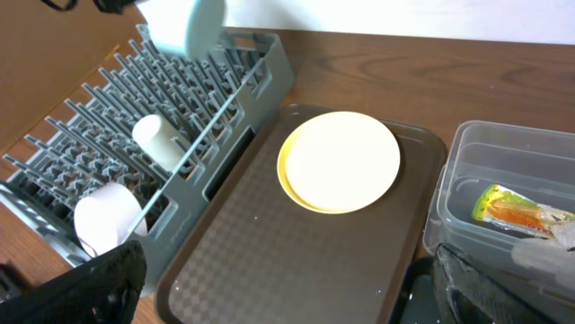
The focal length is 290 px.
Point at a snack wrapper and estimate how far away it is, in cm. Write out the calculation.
Pixel: (504, 208)
Opposite edges: (518, 230), (529, 199)
Span in the image = sqrt((529 - 518)**2 + (230 - 199)**2) = 33 px
Physical span ~ 3.8 cm
Distance = focal length * physical span / span in the image = 290 * 3.8 / 33 = 33.4 cm
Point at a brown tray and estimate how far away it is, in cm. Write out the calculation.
Pixel: (278, 264)
Opposite edges: (214, 199), (409, 263)
Span in the image = sqrt((409 - 214)**2 + (263 - 199)**2) = 205 px
Physical span ~ 30.0 cm
Distance = focal length * physical span / span in the image = 290 * 30.0 / 205 = 42.4 cm
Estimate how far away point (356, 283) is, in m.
0.356
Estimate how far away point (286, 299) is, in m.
0.368
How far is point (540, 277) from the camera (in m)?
0.291
